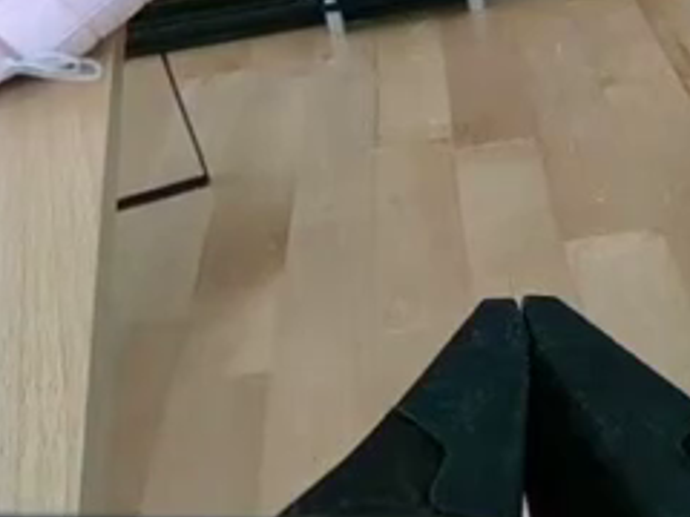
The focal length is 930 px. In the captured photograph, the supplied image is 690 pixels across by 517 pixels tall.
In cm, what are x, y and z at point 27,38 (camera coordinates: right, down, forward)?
(-10.8, -7.6, 32.4)

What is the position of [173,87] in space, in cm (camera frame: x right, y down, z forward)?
(-11.9, -12.2, 66.6)

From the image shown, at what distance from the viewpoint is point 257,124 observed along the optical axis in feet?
2.003

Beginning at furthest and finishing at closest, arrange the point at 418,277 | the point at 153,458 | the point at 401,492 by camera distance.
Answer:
the point at 418,277 > the point at 153,458 > the point at 401,492

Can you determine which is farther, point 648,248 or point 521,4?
point 521,4

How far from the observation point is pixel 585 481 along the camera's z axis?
0.248 ft

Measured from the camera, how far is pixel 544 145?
1.714ft

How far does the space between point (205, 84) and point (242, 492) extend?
36.9 cm

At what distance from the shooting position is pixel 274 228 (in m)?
0.516

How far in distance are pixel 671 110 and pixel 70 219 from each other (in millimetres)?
371

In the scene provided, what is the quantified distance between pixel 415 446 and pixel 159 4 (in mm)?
741

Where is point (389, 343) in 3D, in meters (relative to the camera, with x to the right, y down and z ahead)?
(0.021, 0.038, 0.425)

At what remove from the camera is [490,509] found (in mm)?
61

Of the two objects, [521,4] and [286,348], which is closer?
[286,348]

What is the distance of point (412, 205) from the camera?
1.657ft

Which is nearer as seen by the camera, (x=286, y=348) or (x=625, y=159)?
(x=286, y=348)

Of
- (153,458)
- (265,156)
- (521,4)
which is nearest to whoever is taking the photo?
(153,458)

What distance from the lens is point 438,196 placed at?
50.5cm

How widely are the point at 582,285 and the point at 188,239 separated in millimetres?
219

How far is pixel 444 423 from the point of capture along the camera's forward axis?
2.87 inches

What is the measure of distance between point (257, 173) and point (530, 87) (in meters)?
0.178

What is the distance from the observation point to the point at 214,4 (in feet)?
2.422
